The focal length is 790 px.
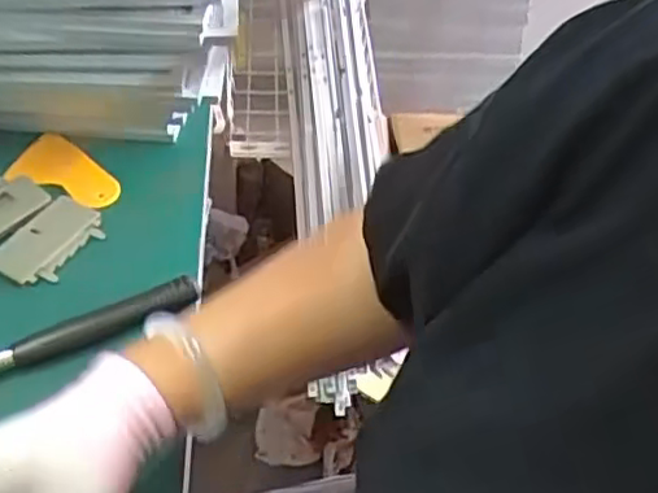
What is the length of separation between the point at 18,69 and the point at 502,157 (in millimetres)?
426

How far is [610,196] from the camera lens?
10.85 inches

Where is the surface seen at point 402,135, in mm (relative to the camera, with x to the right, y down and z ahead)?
(115, -174, 1242)

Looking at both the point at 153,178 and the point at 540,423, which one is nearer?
the point at 540,423

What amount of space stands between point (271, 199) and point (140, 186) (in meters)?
0.685

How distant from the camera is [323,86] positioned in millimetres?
1056

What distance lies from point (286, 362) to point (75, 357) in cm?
15.2

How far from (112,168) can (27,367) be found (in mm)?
274

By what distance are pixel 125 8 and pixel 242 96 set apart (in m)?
0.487

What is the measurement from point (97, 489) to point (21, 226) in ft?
0.946

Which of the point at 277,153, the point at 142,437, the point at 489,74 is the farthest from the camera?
the point at 489,74

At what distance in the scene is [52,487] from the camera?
37.5 centimetres

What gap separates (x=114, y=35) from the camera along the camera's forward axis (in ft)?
1.920

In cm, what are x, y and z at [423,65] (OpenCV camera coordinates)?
(18.7, -35.9, 157.7)

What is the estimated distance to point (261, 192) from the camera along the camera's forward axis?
143.4cm

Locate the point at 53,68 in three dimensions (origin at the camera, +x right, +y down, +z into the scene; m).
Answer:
(-0.213, -0.138, 0.602)

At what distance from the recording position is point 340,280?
48.6 cm

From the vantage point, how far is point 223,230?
1.231 m

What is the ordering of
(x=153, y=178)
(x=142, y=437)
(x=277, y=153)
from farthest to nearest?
(x=277, y=153) → (x=153, y=178) → (x=142, y=437)

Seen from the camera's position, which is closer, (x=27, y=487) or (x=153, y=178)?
(x=27, y=487)

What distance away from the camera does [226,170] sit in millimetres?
1192

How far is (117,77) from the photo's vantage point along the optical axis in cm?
61.5
